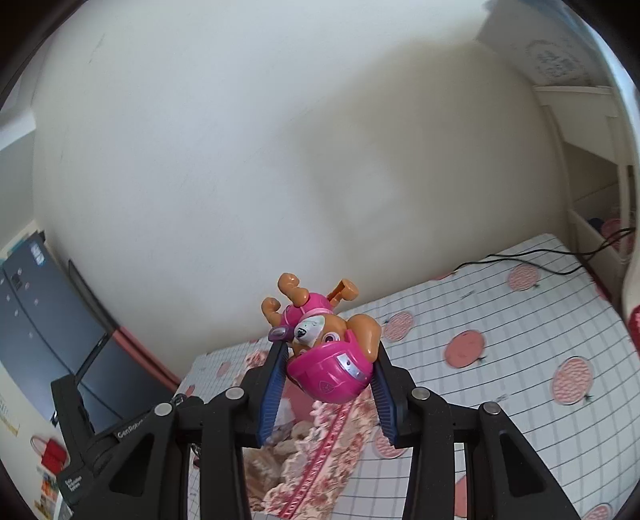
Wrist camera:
Input: Give me the depth of the point at x=207, y=204.
Output: about 567 mm
Input: Between the point at x=252, y=317 and the point at x=513, y=293, which is at greater depth?
Output: the point at x=252, y=317
Input: Estimate the camera's range to the point at x=411, y=350.
Output: about 390 mm
